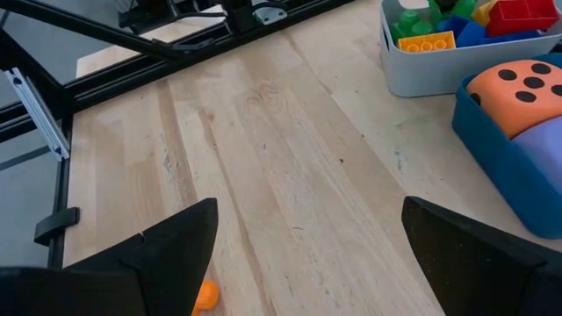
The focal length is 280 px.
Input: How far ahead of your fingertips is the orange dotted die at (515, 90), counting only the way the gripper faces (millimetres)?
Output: roughly 191 millimetres
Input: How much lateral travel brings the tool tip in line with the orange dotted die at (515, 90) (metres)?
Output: right by 0.223 metres
